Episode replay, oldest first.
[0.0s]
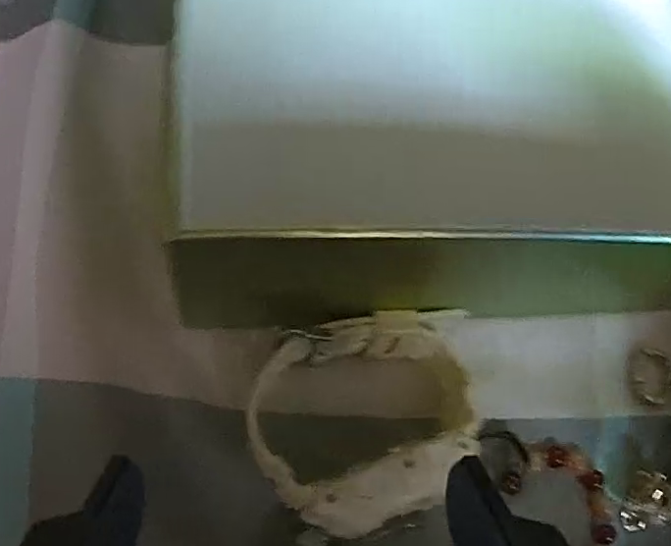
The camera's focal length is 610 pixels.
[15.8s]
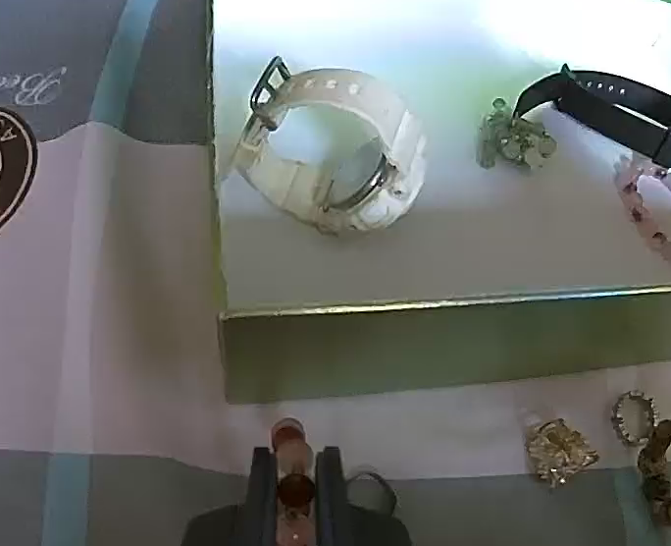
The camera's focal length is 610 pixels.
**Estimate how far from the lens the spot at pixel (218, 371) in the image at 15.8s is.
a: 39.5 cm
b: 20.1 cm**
b

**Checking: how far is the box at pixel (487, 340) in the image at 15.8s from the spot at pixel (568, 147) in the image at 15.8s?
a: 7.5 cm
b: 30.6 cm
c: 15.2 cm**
c

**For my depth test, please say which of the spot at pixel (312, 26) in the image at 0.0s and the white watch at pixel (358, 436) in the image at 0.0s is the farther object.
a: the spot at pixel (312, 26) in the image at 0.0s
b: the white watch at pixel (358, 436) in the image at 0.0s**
a

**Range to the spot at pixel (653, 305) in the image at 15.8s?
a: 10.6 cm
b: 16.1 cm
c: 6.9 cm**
b

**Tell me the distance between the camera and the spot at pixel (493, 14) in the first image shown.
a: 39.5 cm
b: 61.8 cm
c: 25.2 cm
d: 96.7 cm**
c

